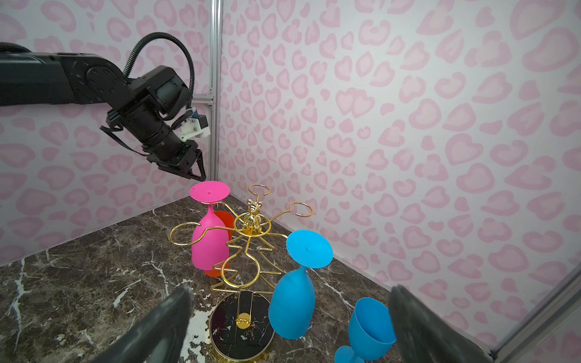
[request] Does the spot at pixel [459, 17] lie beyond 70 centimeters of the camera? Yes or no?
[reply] No
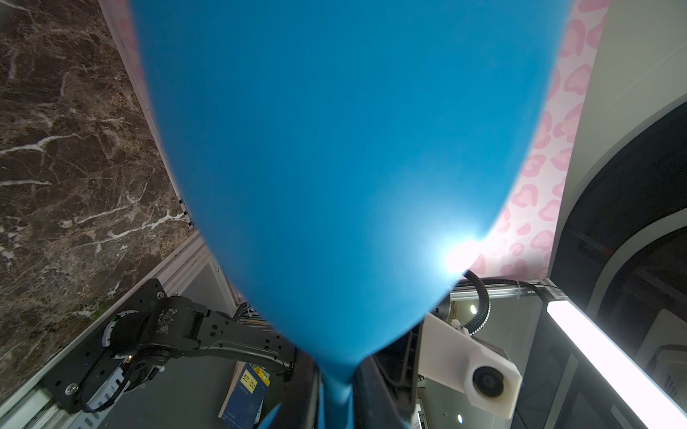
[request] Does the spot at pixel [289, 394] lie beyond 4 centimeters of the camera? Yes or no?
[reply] Yes
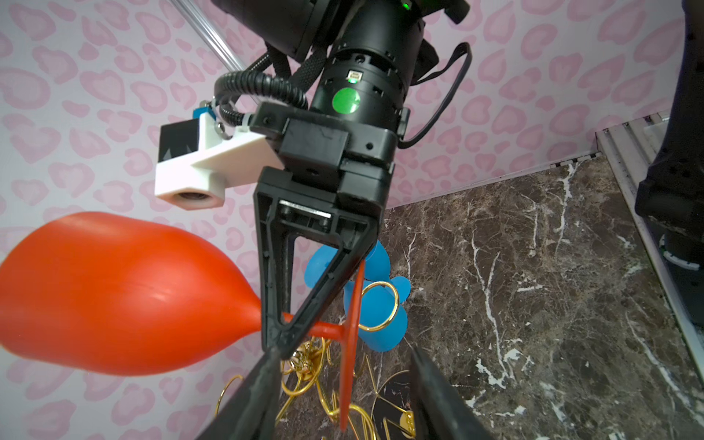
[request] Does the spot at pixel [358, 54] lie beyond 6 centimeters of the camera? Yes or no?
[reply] Yes
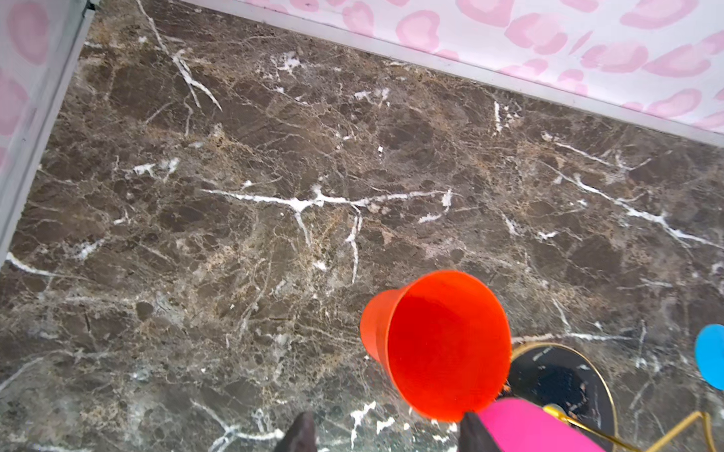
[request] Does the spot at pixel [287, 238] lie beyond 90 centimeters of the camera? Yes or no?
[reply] No
